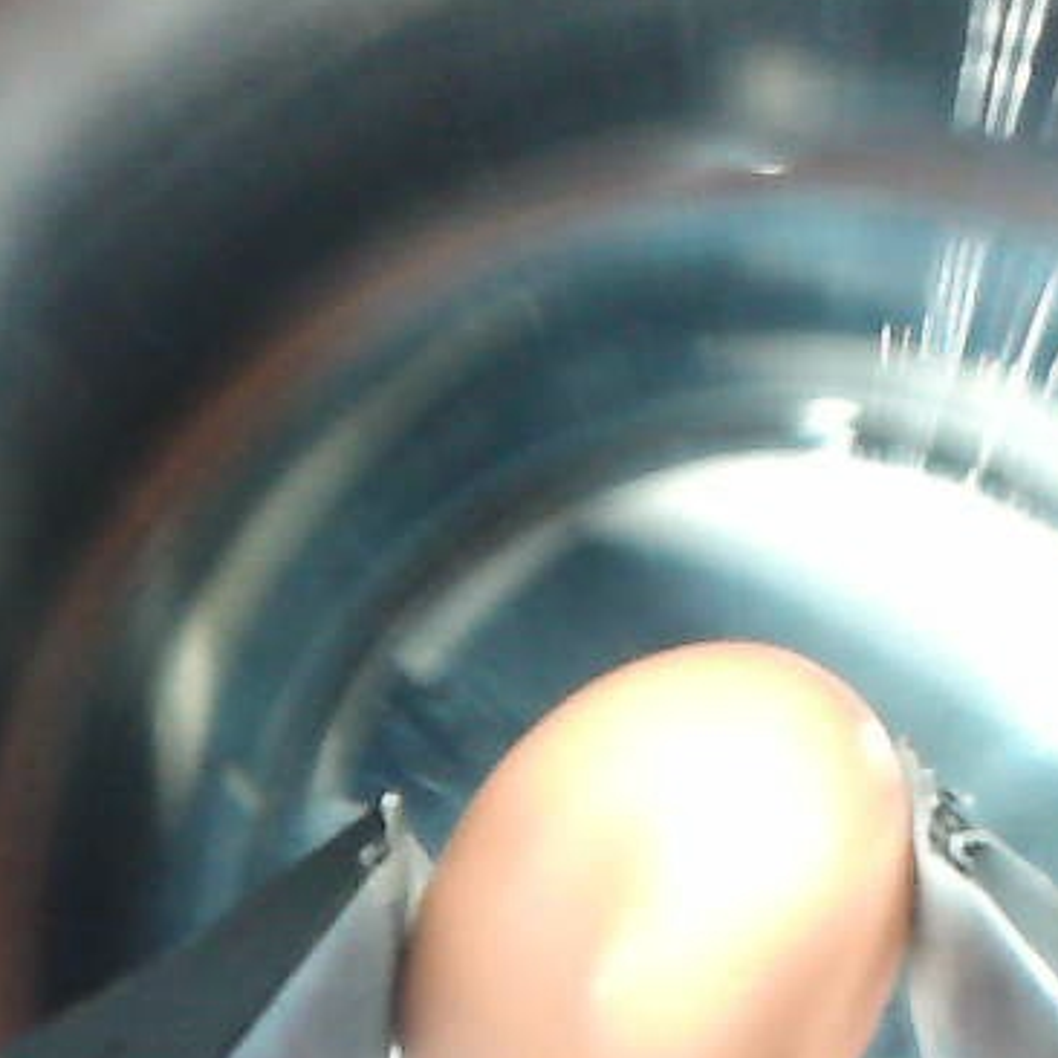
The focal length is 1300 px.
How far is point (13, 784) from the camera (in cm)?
14.8
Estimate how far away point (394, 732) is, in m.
0.189
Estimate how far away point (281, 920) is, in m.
0.101
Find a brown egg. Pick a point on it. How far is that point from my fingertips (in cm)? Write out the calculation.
Where the fingertips would meet: pixel (657, 831), depth: about 13.4 cm
Brown egg: pixel (657, 938), depth: about 10.6 cm
Forward = object depth - fingertip depth = 10.6 - 13.4 = -2.8 cm
Right of the fingertips: about 0.0 cm
Down from the fingertips: about 0.3 cm
Distance = sqrt(forward^2 + right^2 + down^2) = sqrt((-2.8)^2 + 0.0^2 + 0.3^2) = 2.8 cm
